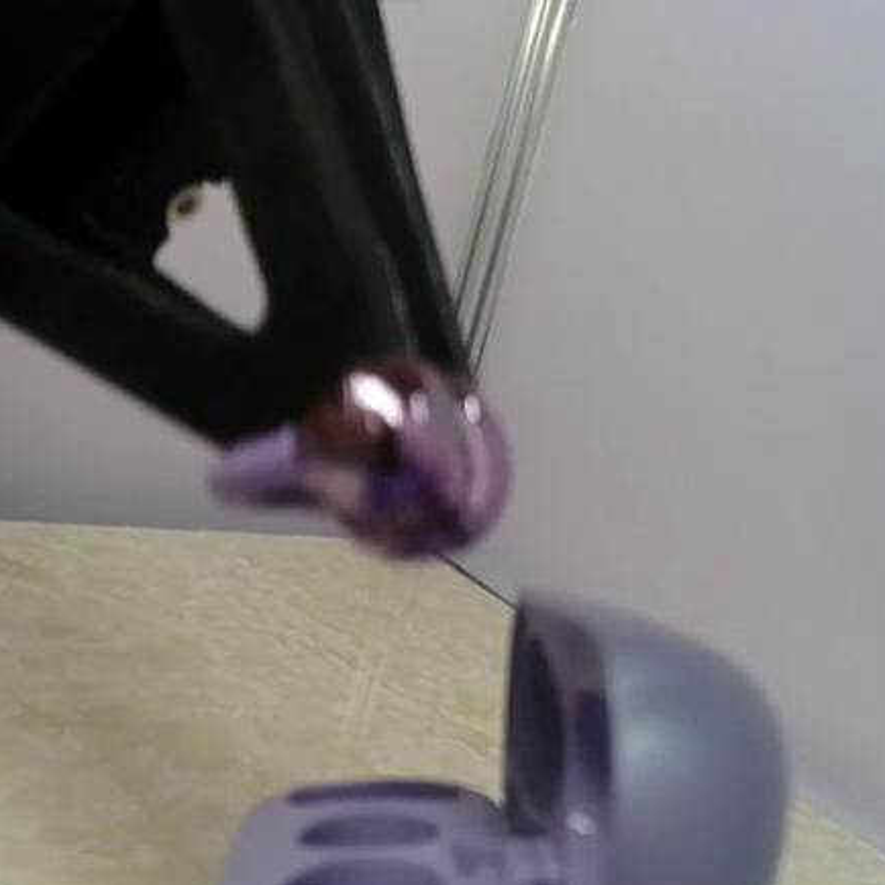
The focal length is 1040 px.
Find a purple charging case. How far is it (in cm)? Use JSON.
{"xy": [625, 861], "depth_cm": 5.7}
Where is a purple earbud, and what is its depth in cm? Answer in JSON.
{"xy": [402, 453], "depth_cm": 8.6}
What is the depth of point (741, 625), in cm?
72.3
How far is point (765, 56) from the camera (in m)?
0.72
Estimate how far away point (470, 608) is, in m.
0.83
